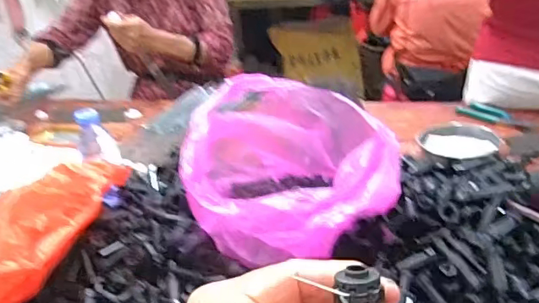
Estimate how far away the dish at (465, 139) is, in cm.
86.9
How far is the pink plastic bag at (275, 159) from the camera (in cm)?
65.4
